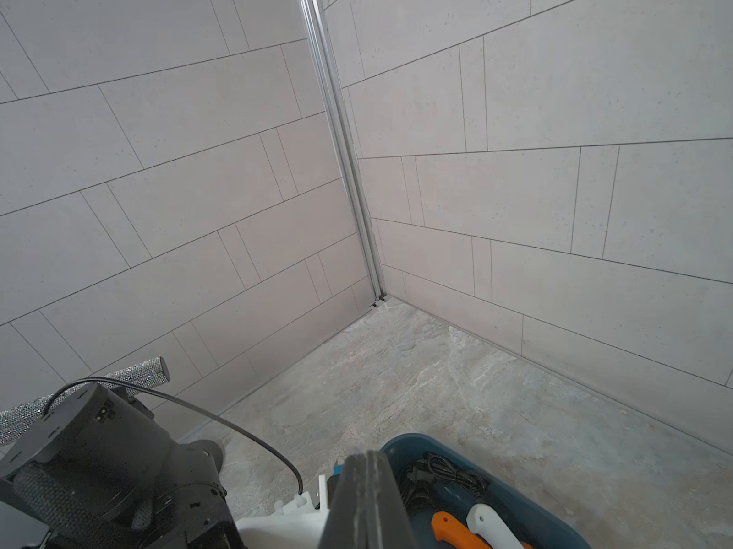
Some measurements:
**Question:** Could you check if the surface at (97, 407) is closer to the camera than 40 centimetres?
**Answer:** Yep.

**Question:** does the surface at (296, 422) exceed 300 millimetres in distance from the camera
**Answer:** Yep.

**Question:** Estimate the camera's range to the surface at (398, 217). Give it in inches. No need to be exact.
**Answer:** 27 inches.

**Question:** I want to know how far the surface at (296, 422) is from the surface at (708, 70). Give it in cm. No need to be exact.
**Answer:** 66 centimetres.

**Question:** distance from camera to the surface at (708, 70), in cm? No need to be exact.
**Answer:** 27 centimetres.

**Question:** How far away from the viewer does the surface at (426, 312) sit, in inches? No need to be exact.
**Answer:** 29 inches.

